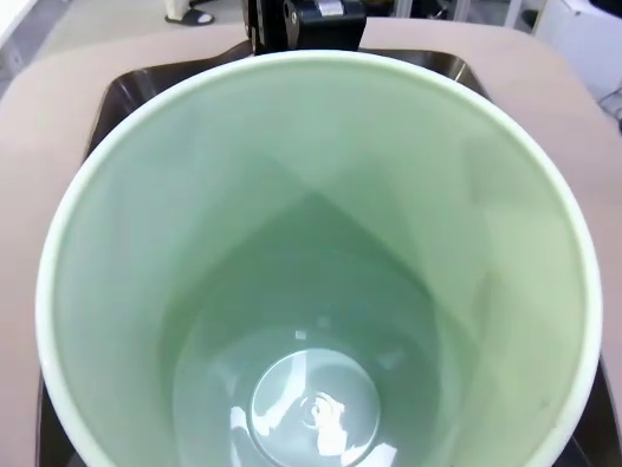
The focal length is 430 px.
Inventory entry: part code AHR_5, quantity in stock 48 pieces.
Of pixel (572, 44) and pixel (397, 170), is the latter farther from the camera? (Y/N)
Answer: N
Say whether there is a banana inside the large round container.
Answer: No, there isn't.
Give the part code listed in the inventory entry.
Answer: The part code listed is AHR_5.
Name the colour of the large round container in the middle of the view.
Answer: Pale green
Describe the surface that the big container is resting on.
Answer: It rests on a dark tray on a light pinkish-beige table.
